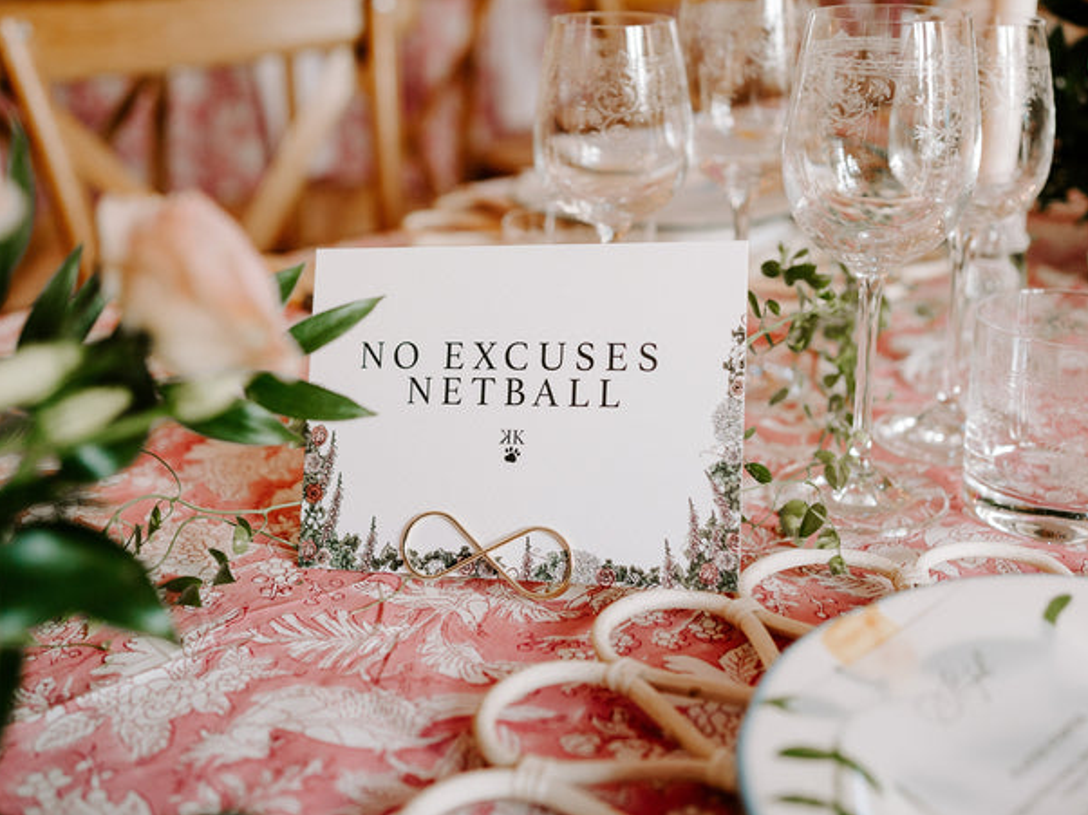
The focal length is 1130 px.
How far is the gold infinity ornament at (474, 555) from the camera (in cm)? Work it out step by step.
Endpoints: (399, 536), (572, 569)
Real size ~ 9.3 cm
Size in the image = sqrt((572 - 399)**2 + (569 - 536)**2) = 176 px
Depth = focal length * real size / size in the image = 1130 * 9.3 / 176 = 59.7 cm
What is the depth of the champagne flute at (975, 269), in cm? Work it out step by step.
Endpoints: (1037, 18), (924, 458)
Real size ~ 30.4 cm
Size in the image = sqrt((1037 - 924)**2 + (458 - 18)**2) = 454 px
Depth = focal length * real size / size in the image = 1130 * 30.4 / 454 = 75.7 cm
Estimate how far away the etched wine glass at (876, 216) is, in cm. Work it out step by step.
Endpoints: (893, 4), (860, 534)
Real size ~ 28.8 cm
Size in the image = sqrt((893 - 860)**2 + (534 - 4)**2) = 531 px
Depth = focal length * real size / size in the image = 1130 * 28.8 / 531 = 61.3 cm
